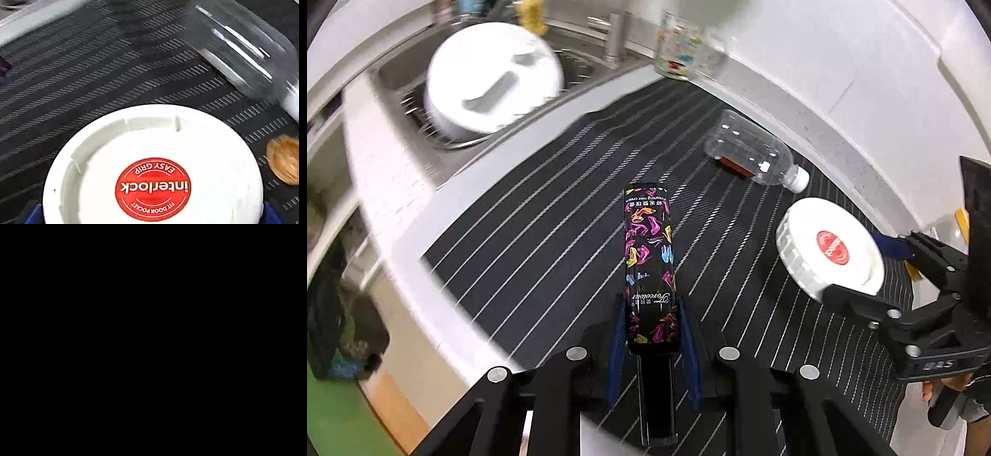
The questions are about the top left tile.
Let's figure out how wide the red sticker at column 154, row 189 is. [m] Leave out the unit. 0.032
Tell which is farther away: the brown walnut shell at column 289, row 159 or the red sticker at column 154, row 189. brown walnut shell
